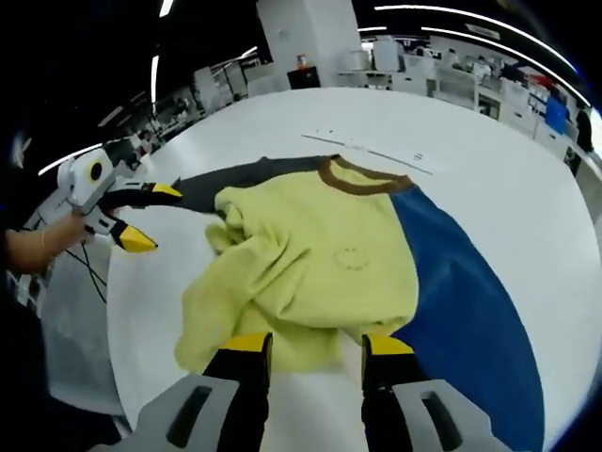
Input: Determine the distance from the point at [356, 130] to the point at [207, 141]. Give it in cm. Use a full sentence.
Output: As the crow flies, the point at [356, 130] to the point at [207, 141] is 59.2 cm.
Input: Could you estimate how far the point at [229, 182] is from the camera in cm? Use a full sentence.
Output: The distance from the camera to the point at [229, 182] is 34.0 cm.
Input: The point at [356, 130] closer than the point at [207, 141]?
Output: yes
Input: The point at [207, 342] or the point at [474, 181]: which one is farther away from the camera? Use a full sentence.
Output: Of the point at [207, 342] and the point at [474, 181], the one sitting further away is the point at [474, 181].
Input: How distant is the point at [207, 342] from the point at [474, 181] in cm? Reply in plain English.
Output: Straight-line distance, the point at [474, 181] to the point at [207, 342]: 38.4 cm.
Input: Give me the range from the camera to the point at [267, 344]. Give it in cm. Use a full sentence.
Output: From the lens, the point at [267, 344] is about 9.3 cm away.
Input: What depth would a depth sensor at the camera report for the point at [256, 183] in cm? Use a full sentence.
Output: The z-distance from the camera to the point at [256, 183] is 31.1 cm.
